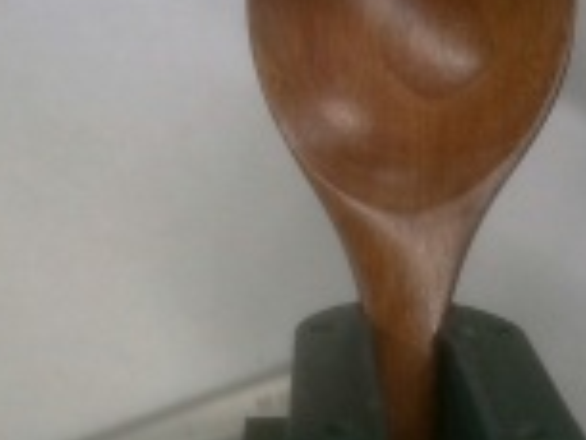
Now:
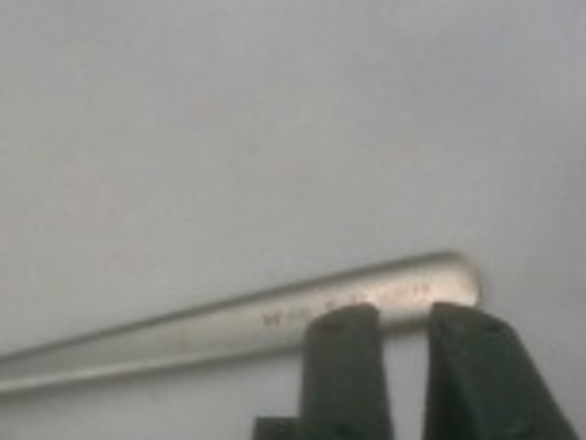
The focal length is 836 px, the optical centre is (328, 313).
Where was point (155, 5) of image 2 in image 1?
[132, 125]
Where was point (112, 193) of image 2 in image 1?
[113, 300]
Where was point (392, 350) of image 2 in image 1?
hidden
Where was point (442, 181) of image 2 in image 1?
hidden
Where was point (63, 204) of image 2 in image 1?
[70, 315]
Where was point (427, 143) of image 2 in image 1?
hidden
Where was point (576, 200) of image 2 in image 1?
[521, 266]
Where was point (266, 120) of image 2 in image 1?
[241, 220]
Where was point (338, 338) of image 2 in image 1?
on the gripper
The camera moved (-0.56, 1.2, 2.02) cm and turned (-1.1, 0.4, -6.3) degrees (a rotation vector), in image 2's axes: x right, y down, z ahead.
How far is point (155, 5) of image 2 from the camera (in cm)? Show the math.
Match in image 1: (132, 125)
Lens distortion: small
Corrected for the turn = (132, 125) rotated by (1.1, -0.4, 6.3) degrees = (148, 87)
Disparity in y = 87 - 5 = 82 px
Pixels from centre = 87 - 313 = -226 px
Depth = (focal length * move down - pixels from centre * move ahead) / disparity = (836 * 1.2 - (-226) * 2.02) / 82 = (1003.2 - (-456.52)) / 82 = 1459.72 / 82 = 17.8 cm
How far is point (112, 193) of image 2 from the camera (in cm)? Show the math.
Match in image 1: (113, 300)
Lens distortion: small
Corrected for the turn = (113, 300) rotated by (1.1, -0.4, 6.3) degrees = (110, 260)
Disparity in y = 260 - 193 = 67 px
Pixels from centre = 260 - 313 = -53 px
Depth = (focal length * move down - pixels from centre * move ahead) / disparity = (836 * 1.2 - (-53) * 2.02) / 67 = (1003.2 - (-107.06)) / 67 = 1110.26 / 67 = 16.6 cm
